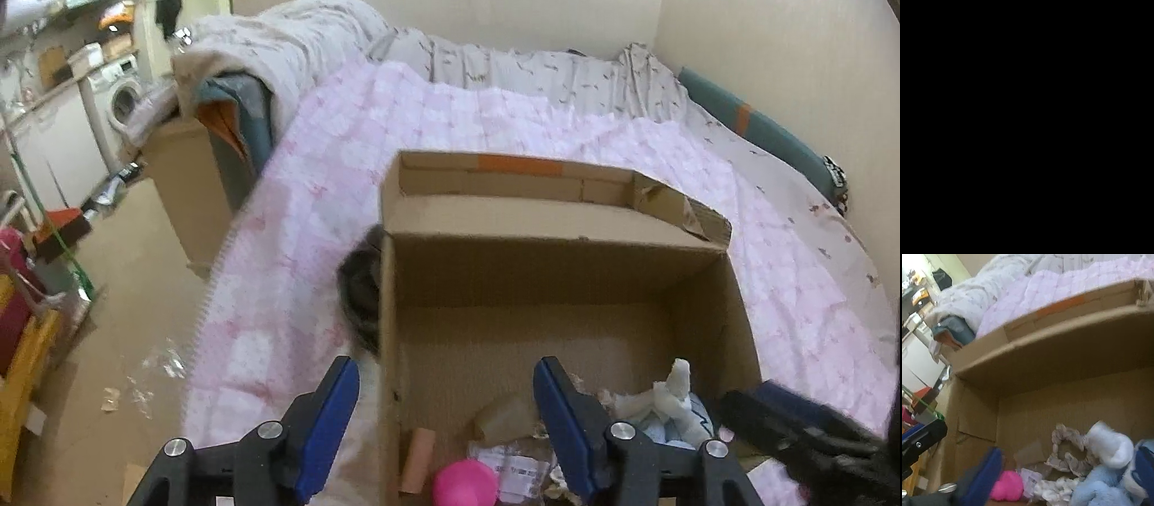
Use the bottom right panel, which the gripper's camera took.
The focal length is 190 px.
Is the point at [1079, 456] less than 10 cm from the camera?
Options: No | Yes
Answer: No
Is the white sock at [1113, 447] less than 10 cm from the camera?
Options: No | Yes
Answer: No
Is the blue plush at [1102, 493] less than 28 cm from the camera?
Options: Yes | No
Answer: Yes
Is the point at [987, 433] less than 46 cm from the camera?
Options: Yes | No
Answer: Yes
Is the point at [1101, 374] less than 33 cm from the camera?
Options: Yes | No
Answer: Yes
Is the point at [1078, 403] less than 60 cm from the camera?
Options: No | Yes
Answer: Yes
